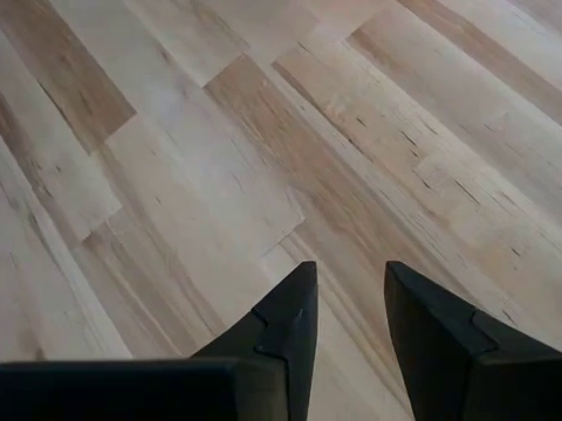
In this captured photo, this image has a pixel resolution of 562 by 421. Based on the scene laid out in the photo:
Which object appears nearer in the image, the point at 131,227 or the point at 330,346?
the point at 330,346

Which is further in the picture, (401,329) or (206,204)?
(206,204)

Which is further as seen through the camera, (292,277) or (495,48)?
(495,48)

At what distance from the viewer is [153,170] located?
0.830 feet

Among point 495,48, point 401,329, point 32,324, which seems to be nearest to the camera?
point 401,329

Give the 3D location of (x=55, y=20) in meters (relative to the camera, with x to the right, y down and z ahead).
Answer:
(-0.176, -0.149, 0.314)

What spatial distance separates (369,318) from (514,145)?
12.3 cm

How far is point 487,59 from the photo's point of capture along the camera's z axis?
0.705 ft

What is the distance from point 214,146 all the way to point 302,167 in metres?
0.060

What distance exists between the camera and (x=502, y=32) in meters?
0.217

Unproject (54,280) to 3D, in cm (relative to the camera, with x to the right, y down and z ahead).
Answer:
(-14.0, 4.3, 25.0)

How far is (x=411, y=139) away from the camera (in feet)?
0.701

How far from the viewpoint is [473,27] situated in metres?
0.223

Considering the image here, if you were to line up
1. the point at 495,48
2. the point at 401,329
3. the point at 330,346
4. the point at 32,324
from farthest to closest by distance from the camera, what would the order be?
1. the point at 32,324
2. the point at 495,48
3. the point at 330,346
4. the point at 401,329

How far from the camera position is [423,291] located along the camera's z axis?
0.267ft

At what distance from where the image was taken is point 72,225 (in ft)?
0.845

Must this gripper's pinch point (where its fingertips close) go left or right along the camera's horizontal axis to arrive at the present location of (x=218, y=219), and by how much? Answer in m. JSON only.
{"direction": "left", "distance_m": 0.058}

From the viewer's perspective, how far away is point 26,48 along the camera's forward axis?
31.3 centimetres

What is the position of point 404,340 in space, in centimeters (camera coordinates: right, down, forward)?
(2.9, 3.0, 8.6)

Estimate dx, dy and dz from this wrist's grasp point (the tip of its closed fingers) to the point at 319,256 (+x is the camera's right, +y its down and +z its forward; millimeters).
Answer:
(0, 7, 102)

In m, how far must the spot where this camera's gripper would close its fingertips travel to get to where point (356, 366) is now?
0.103

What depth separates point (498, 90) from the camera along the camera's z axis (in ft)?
0.682

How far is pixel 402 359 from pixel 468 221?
129mm

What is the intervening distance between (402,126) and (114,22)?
9.10 inches

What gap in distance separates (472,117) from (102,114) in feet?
0.797

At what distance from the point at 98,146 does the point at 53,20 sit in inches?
5.04

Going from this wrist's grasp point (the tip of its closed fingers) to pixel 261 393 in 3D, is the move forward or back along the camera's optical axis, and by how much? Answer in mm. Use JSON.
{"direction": "back", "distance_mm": 61}
